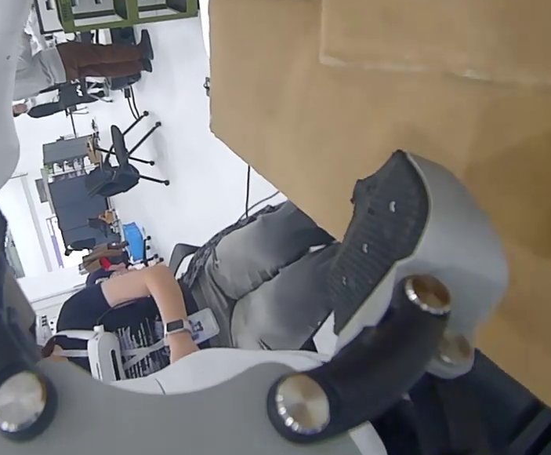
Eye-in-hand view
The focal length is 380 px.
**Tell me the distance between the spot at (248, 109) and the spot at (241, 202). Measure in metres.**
1.91 m.

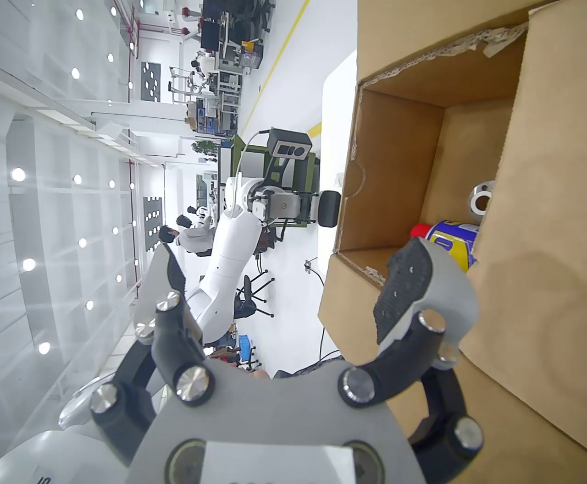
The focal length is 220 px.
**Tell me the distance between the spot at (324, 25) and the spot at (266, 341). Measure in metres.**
4.13 m.

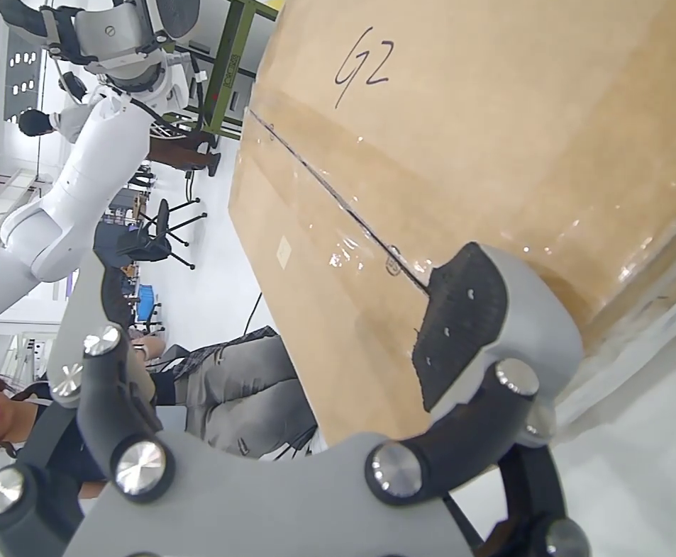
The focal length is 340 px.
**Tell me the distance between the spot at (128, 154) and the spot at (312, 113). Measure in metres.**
0.33 m.

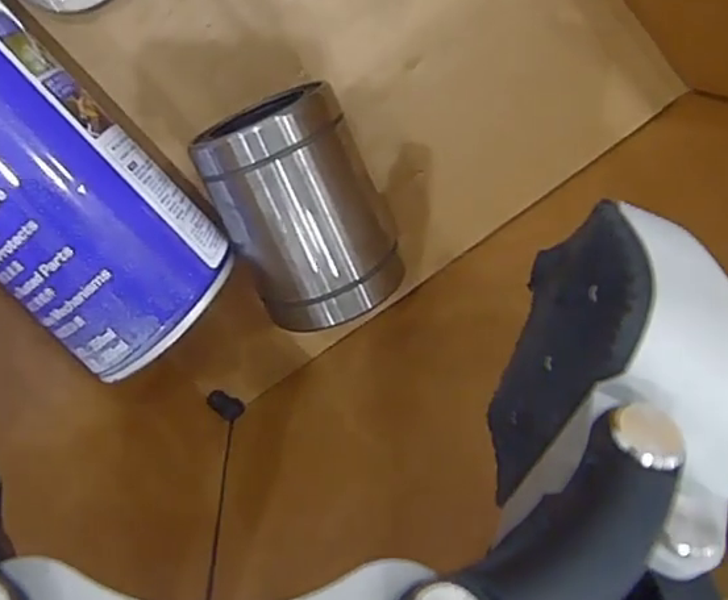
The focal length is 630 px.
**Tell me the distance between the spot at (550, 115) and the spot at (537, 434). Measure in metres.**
0.17 m.

